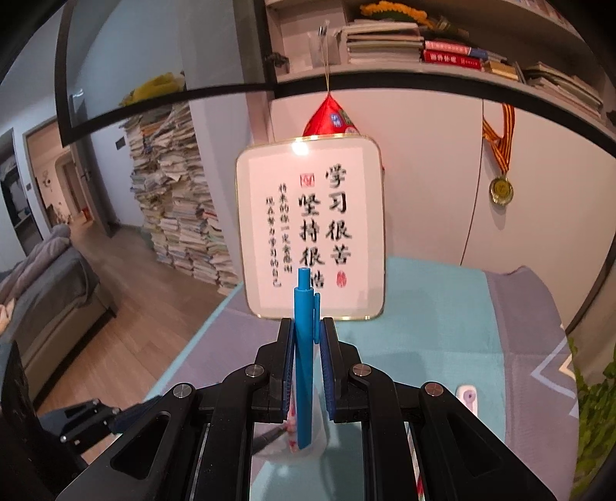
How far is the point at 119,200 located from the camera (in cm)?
207.4

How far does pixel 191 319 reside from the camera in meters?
1.05

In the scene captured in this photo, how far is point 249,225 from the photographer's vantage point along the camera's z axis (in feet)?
1.01

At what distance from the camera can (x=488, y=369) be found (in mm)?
207

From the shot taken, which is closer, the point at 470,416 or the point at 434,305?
the point at 470,416

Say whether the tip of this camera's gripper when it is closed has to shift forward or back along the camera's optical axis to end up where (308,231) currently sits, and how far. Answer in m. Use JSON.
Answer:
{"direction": "forward", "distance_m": 0.167}

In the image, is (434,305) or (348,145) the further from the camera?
(434,305)

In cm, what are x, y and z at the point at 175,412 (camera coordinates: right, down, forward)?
(-3.8, 4.4, 5.2)

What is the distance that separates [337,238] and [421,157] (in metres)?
0.33

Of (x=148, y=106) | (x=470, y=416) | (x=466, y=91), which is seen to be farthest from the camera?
(x=466, y=91)

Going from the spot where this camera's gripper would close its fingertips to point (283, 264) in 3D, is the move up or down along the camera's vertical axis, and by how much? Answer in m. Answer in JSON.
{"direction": "up", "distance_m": 0.035}

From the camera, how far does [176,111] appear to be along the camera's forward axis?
67.4 centimetres

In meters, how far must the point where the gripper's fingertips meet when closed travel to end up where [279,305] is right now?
0.20

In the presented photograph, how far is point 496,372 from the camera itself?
199 millimetres

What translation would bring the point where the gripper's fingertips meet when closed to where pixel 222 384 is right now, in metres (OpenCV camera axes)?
(-0.029, 0.004, -0.060)

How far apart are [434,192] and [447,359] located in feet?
1.28

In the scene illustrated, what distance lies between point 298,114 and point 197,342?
21.18 inches

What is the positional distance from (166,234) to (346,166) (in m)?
1.30

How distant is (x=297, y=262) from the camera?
307 mm

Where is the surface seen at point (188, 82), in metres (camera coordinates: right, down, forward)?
(-0.349, -0.534, 0.486)

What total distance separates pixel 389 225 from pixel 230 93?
497mm

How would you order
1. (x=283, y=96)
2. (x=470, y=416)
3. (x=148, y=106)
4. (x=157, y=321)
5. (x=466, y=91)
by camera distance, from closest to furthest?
(x=470, y=416)
(x=148, y=106)
(x=466, y=91)
(x=283, y=96)
(x=157, y=321)

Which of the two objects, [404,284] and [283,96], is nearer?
[404,284]

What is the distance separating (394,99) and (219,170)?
0.52 m

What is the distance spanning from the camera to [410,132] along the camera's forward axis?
420 millimetres

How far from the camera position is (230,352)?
0.950 ft

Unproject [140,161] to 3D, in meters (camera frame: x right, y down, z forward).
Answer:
(-0.893, -0.547, 0.965)
